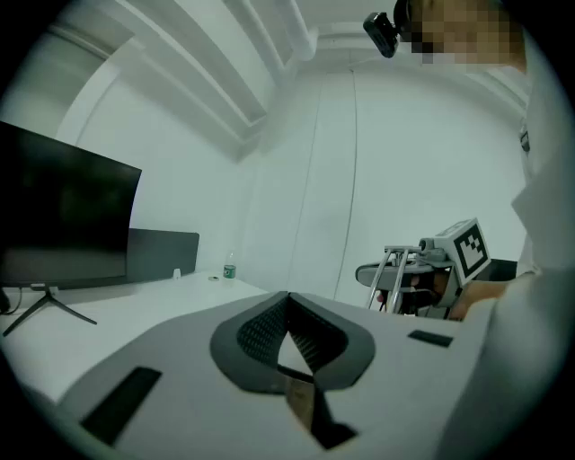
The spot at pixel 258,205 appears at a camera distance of 0.91 m.
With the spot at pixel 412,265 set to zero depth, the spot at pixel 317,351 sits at -0.08 m.
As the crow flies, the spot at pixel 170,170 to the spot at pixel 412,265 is 0.85 m.
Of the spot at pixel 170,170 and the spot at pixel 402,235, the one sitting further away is the spot at pixel 402,235.
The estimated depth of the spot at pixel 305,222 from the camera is 0.80 m.
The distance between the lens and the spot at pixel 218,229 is 0.86 m.
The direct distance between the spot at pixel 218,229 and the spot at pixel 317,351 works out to 0.94 m.
